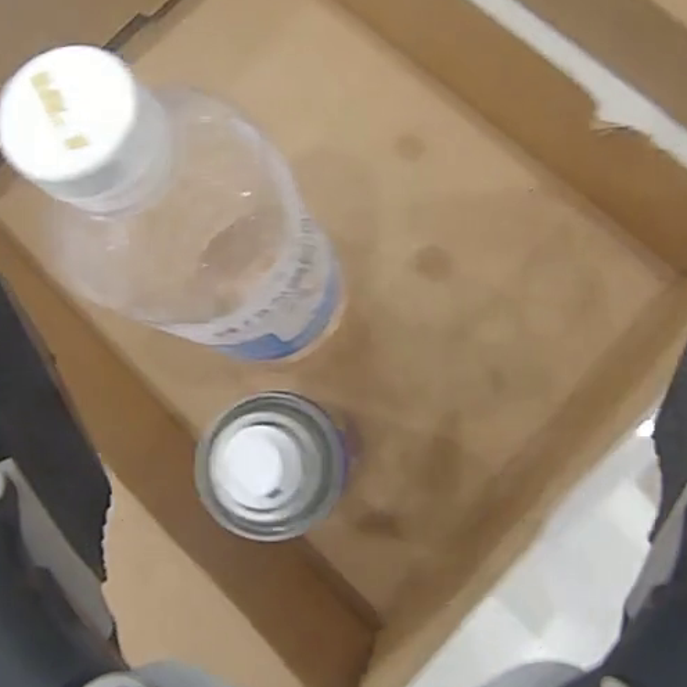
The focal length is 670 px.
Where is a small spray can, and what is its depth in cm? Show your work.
Pixel: (268, 468)
Edges: (212, 515), (334, 419)
Apparent span = sqrt((334 - 212)^2 + (515 - 419)^2) = 155 px
Real span: about 4.5 cm
Depth = focal length * real span / apparent span = 670 * 4.5 / 155 = 19.5 cm
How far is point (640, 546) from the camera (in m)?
0.268
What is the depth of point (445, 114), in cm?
31.5
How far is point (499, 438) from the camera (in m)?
0.283
